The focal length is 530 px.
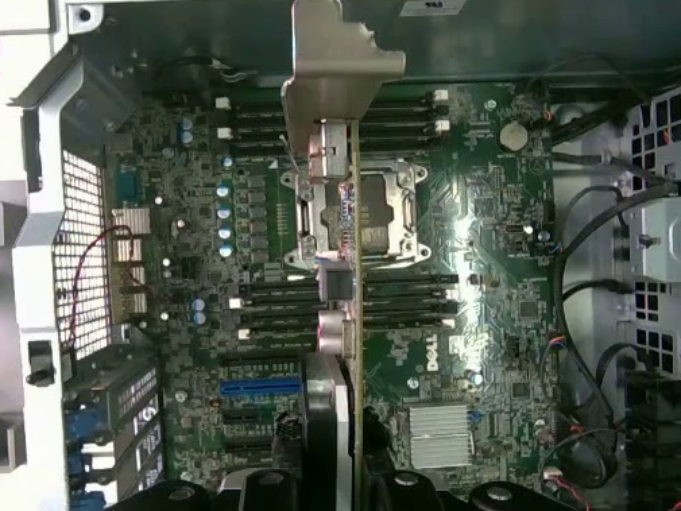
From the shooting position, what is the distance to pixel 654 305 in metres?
0.383

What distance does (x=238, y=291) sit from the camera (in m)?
0.354

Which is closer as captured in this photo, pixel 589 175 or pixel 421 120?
pixel 421 120

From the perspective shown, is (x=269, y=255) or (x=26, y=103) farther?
(x=269, y=255)

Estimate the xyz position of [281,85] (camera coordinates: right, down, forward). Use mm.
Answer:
(-41, -117, 369)

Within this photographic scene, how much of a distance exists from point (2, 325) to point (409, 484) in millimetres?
368

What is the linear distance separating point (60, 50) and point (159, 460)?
0.260 meters

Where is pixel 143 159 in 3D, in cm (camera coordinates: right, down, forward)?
(-13.6, -6.6, 36.2)

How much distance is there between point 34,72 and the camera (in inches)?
8.51

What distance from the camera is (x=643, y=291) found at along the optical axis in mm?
394

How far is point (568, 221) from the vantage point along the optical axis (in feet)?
1.298

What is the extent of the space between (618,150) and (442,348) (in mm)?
202

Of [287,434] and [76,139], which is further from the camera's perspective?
[76,139]

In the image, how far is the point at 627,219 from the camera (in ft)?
1.093

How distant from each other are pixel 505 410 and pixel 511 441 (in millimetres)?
23

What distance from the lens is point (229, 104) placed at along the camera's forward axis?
0.354m

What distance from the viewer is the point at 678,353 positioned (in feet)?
1.183

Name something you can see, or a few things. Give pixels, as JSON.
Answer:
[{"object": "gpu", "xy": [339, 301]}]
